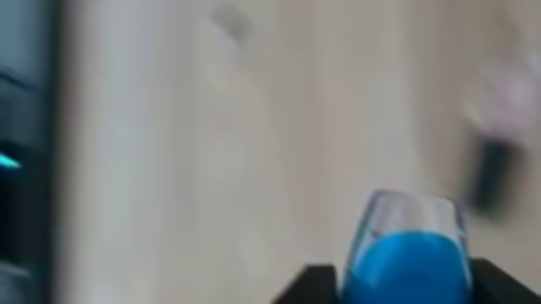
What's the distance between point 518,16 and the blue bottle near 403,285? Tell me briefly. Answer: Roughly 5.5 inches.
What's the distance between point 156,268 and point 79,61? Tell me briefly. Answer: It comes to 7.1 inches.
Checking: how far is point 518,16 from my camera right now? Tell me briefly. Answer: The camera is 7.1 inches from point 518,16.
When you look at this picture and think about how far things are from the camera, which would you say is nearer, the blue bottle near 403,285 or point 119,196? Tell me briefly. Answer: Pretty sure it's the blue bottle near 403,285.
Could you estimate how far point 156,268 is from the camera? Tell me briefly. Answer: I'd estimate 12.3 inches.
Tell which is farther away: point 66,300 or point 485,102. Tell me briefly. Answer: I think point 66,300.
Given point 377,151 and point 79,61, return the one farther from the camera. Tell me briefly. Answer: It's point 79,61.
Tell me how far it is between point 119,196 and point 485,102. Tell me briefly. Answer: They're about 9.7 inches apart.
